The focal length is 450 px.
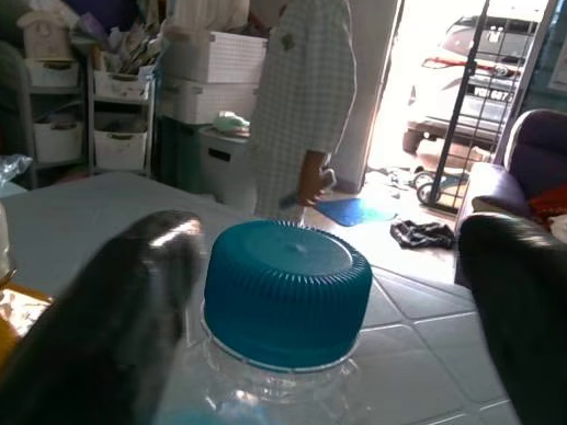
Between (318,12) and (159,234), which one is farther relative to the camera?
(318,12)

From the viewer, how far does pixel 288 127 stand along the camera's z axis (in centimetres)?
107.0

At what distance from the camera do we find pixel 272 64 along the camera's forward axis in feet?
3.51

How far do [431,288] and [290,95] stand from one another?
67.2 centimetres

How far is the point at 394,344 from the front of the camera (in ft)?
1.31

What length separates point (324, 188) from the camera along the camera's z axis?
110.0 cm

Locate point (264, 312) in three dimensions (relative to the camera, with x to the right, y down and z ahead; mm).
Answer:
(-3, 18, 80)

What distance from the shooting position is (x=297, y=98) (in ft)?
3.42

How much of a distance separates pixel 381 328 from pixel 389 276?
0.11 metres

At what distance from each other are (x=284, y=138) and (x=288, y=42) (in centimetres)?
22.6

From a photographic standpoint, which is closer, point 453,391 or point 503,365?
point 503,365

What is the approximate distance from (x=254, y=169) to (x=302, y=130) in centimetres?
18.3

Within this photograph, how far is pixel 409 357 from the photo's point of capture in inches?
15.01

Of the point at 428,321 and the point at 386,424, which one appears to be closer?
the point at 386,424

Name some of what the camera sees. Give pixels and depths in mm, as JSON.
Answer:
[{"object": "blue cap", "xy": [286, 289], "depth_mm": 79}, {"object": "person", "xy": [303, 85], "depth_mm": 1028}]

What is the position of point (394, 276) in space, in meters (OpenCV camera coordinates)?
(0.133, 0.076, 0.525)

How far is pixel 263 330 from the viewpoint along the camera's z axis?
81 mm

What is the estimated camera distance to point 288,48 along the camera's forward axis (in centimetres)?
102.6
